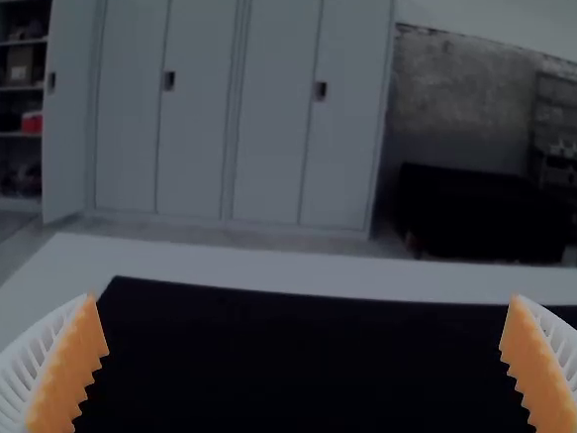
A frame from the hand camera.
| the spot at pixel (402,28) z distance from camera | 12.6 ft |
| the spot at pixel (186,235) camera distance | 11.6 ft |
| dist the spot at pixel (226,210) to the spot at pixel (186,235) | 1.1 ft |
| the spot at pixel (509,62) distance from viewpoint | 12.8 ft |
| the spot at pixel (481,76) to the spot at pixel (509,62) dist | 0.9 ft |
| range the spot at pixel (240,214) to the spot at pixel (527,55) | 8.6 ft |
